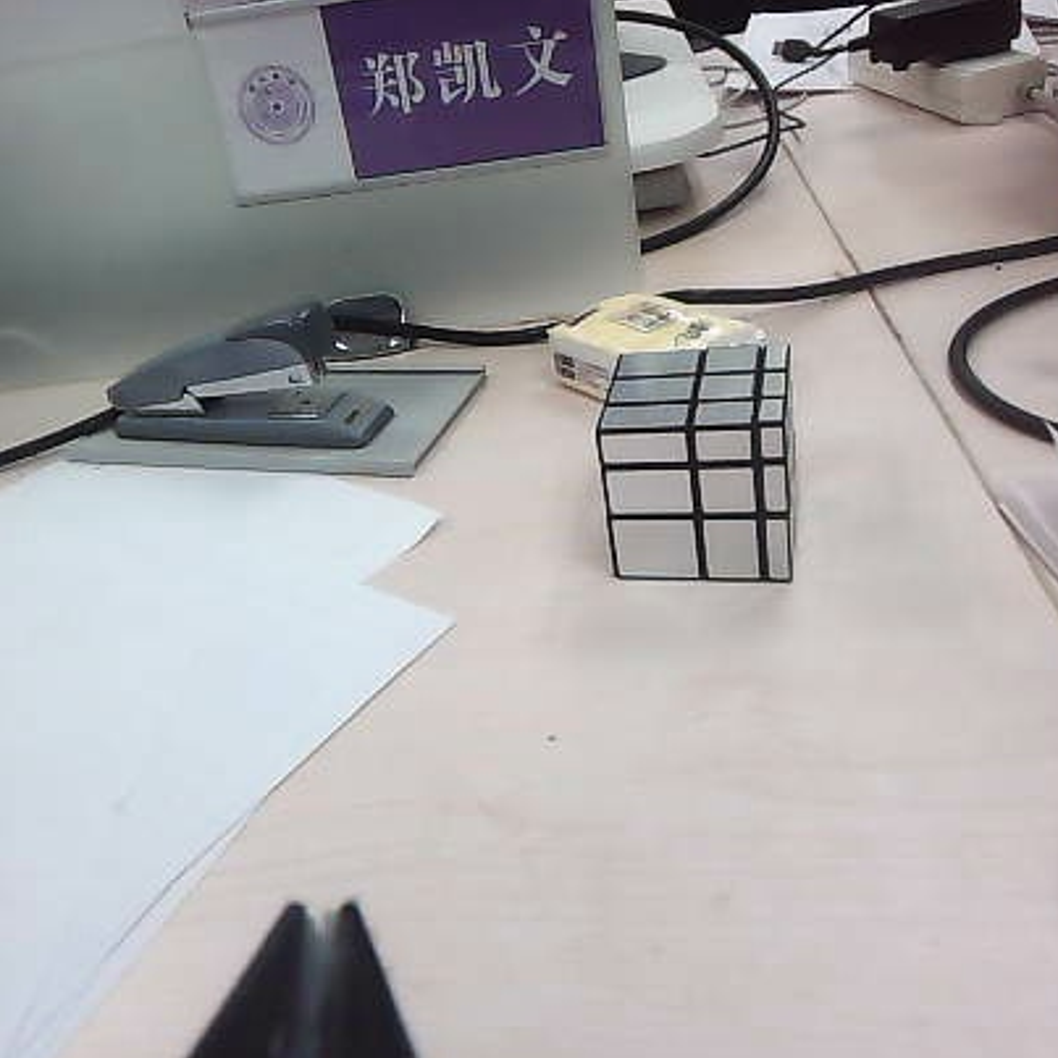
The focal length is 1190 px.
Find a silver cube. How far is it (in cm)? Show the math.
Location: (702, 463)
Opposite edges: (694, 347), (694, 578)
Apparent span = 578 - 347 = 231 px
True span ≈ 7.8 cm
Distance = focal length × true span / apparent span = 1190 × 7.8 / 231 = 40.2 cm
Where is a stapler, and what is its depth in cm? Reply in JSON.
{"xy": [253, 387], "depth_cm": 52.2}
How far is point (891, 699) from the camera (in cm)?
32.7
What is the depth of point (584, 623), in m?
0.381
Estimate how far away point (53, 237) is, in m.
0.615
